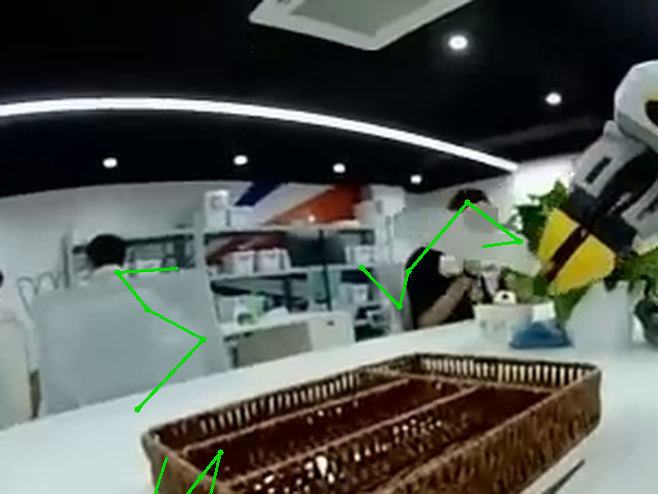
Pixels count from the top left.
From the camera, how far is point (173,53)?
~2.9 metres

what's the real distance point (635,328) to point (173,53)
~3.2 metres

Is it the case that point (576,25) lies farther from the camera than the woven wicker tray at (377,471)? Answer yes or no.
yes

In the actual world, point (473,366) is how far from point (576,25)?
~3.2 metres

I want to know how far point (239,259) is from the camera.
~4.4 metres

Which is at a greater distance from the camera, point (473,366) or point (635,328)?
point (635,328)

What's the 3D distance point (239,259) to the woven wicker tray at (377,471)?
~4.3 metres

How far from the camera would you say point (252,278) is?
~4.4 metres

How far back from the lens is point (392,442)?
~0.3 metres

